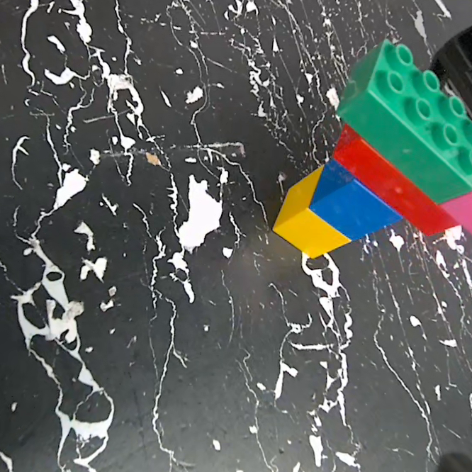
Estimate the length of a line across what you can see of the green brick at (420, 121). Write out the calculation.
Actual size ≈ 3.6 cm
Edge pixels: (386, 158), (446, 94)
Size in the image = sqrt((446 - 386)^2 + (158 - 94)^2) = 88 px
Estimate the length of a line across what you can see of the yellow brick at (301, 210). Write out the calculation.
Actual size ≈ 4.2 cm
Edge pixels: (292, 186), (319, 255)
Size in the image = sqrt((319 - 292)^2 + (255 - 186)^2) = 74 px
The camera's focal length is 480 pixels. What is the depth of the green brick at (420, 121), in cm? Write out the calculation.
Depth = focal length * actual size / size in the image = 480 * 3.6 / 88 = 19.6 cm
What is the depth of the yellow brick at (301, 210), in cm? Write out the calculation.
Depth = focal length * actual size / size in the image = 480 * 4.2 / 74 = 27.2 cm
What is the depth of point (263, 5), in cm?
34.9
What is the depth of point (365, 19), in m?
0.392
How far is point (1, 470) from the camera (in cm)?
19.9
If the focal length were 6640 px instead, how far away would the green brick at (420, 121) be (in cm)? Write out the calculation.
Depth = focal length * actual size / size in the image = 6640 * 3.6 / 88 = 271.6 cm
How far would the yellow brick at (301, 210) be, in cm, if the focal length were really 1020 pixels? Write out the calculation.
Depth = focal length * actual size / size in the image = 1020 * 4.2 / 74 = 57.9 cm
